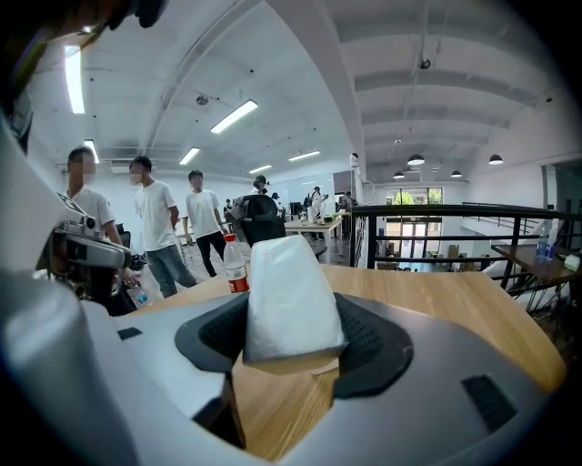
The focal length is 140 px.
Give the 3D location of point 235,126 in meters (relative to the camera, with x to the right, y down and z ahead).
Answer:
(-1.612, -3.030, 3.296)

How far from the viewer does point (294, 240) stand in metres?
0.114

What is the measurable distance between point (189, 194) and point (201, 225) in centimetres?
47.2

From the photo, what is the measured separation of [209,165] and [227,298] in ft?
21.630

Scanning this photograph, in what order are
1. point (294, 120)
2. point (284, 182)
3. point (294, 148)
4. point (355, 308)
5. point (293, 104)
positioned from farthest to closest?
point (284, 182) > point (294, 148) > point (294, 120) > point (293, 104) > point (355, 308)

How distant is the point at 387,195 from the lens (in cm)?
492.7

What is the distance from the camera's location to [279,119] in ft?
10.778

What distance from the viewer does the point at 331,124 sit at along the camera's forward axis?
137.74 inches

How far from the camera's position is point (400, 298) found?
0.330 metres

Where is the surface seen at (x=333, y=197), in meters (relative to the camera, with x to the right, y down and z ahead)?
(1.597, -1.268, 5.068)

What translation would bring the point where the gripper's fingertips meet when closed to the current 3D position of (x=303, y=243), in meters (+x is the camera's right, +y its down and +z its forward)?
(0.017, -0.042, 0.005)

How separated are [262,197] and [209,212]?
52.57 inches

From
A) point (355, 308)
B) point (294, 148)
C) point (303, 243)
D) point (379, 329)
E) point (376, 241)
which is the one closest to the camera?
point (379, 329)

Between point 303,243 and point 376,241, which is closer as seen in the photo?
point 303,243

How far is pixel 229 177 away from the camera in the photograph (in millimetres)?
5684

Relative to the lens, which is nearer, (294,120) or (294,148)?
(294,120)

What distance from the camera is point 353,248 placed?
41.08 inches

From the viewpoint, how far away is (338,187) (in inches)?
195.25

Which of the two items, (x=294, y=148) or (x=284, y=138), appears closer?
(x=284, y=138)

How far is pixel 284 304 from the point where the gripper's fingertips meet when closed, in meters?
0.033

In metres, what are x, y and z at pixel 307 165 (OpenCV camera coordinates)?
(0.663, -2.635, 5.263)

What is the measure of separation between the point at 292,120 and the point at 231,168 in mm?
3615

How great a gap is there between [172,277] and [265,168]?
19.447ft

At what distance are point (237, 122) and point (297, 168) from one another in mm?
2939

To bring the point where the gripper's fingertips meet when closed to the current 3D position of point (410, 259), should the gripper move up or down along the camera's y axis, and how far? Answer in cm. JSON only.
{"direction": "down", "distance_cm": 17.3}

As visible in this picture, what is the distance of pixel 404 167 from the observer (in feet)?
14.480

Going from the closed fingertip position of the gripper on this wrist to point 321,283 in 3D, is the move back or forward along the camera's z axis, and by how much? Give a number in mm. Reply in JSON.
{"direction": "back", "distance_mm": 21}
